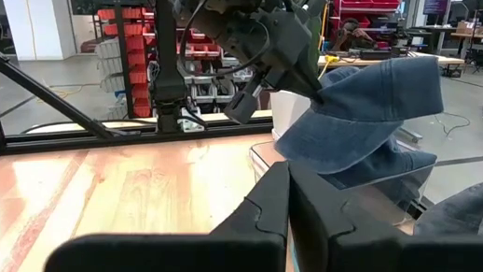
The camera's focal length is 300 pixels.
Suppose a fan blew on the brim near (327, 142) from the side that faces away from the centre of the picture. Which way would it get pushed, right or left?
left
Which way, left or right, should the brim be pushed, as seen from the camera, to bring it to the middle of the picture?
left
